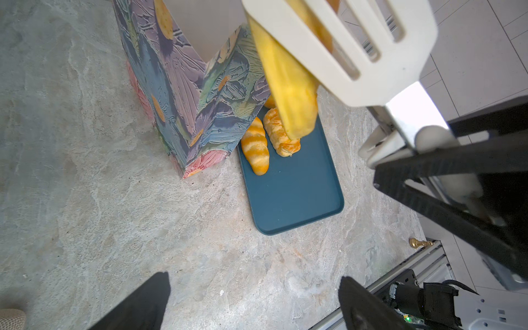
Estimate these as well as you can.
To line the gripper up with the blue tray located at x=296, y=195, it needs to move 10 cm right.
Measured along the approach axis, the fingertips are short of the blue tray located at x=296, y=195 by 32 cm.
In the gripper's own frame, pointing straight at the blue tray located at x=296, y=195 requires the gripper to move down.
